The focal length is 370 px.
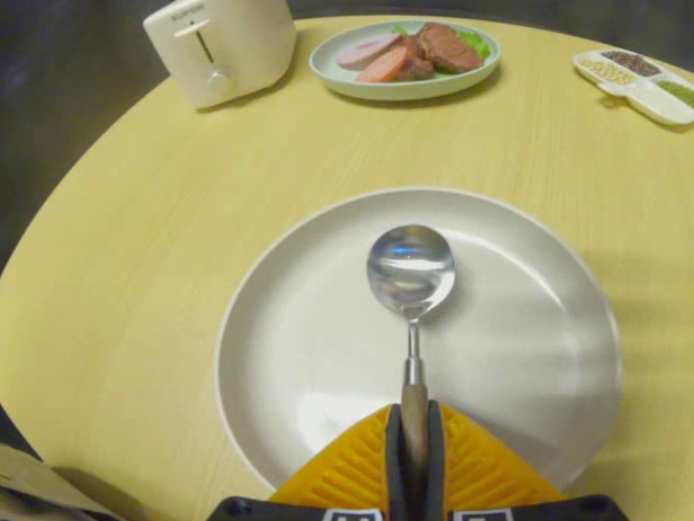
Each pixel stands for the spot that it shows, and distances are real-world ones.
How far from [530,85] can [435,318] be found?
31.0 centimetres

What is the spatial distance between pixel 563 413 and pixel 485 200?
0.502 ft

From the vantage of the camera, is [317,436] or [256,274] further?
[256,274]

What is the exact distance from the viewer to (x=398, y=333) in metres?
0.208

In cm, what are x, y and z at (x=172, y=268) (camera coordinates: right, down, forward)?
(-14.7, 0.7, 28.6)

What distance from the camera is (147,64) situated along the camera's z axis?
0.668m

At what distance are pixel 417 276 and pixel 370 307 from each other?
0.134ft

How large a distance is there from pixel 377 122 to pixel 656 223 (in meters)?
0.262

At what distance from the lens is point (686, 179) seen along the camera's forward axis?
0.700ft

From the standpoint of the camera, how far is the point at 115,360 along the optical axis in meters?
0.254

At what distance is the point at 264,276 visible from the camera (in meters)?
0.228

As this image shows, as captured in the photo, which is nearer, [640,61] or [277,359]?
[277,359]

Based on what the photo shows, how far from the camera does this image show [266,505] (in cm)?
6.9

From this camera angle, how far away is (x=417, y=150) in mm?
291

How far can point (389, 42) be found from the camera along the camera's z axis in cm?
37.3

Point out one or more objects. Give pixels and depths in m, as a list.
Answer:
- plate (526, 349): 0.182 m
- counter (143, 224): 0.326 m
- spoon (411, 272): 0.197 m

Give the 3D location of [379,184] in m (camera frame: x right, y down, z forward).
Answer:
(0.023, -0.067, 0.280)

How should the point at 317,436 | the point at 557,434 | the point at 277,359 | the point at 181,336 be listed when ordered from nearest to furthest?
the point at 557,434 → the point at 317,436 → the point at 277,359 → the point at 181,336
